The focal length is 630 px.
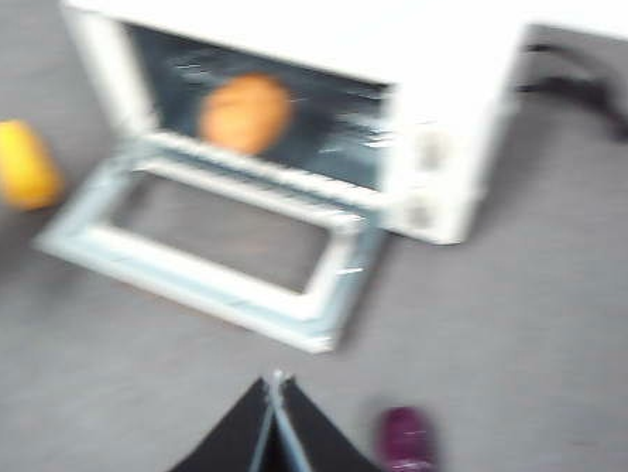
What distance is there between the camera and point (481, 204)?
0.665m

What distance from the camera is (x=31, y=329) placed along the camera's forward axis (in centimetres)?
58.5

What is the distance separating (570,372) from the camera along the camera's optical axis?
552 millimetres

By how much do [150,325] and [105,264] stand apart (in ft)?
0.232

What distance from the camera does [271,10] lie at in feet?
1.746

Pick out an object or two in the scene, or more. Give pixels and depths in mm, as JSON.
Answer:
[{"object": "oven", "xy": [438, 102], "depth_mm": 481}]

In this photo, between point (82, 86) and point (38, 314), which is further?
point (82, 86)

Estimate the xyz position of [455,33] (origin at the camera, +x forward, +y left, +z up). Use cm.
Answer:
(50.9, -10.8, 15.6)

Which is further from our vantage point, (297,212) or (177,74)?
(177,74)

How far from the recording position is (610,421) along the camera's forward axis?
1.725 ft

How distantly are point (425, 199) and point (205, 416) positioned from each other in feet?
0.876

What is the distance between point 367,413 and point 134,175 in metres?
0.361

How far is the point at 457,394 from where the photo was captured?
1.777ft

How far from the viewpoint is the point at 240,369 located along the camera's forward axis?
0.560m

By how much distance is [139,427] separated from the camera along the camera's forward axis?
20.75 inches

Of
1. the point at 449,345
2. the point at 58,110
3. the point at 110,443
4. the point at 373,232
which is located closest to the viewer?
the point at 110,443

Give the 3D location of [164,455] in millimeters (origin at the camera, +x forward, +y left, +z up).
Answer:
(513, 124, -182)

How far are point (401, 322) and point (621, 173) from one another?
0.969ft
